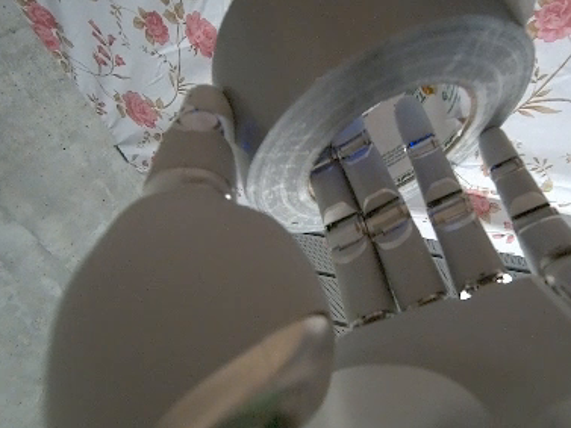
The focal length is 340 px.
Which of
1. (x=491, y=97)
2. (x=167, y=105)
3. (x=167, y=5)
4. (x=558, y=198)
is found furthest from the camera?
(x=167, y=105)

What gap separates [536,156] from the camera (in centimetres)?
40.3

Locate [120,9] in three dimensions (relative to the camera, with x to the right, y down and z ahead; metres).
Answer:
(-0.252, -0.301, 0.620)

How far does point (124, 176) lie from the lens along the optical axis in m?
1.06

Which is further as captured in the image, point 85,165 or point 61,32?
point 85,165

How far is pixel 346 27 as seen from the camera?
83 millimetres

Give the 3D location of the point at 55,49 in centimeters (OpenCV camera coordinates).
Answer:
(-42.0, -28.8, 76.4)

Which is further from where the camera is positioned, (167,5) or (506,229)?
(167,5)

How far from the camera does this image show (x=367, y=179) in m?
0.11

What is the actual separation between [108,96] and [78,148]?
244 mm

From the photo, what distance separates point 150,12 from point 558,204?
2.276 feet

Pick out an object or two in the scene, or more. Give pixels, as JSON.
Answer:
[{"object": "roll", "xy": [377, 61]}]

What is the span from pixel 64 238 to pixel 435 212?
1.03m

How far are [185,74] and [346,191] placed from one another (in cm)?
60.1

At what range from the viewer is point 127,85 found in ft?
2.40

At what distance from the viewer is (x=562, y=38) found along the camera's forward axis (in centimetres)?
32.0

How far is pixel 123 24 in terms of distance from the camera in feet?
2.10

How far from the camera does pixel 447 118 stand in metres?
0.12
